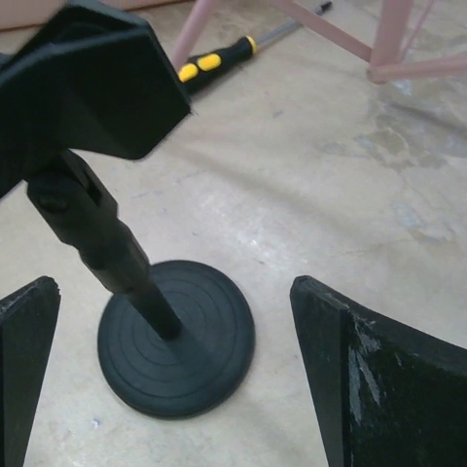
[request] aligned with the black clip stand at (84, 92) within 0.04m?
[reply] Nope.
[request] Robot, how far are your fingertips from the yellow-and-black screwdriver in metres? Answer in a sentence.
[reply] The separation between the fingertips and the yellow-and-black screwdriver measures 0.301m.
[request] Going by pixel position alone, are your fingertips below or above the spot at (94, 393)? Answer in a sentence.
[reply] In the camera image, the fingertips are above the spot at (94, 393).
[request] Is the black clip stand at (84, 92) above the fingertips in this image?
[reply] Yep.
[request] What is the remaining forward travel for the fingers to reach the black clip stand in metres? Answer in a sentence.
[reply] Counting only the direction the gripper points, the black clip stand is ahead of the jaw tips by 0.006m.
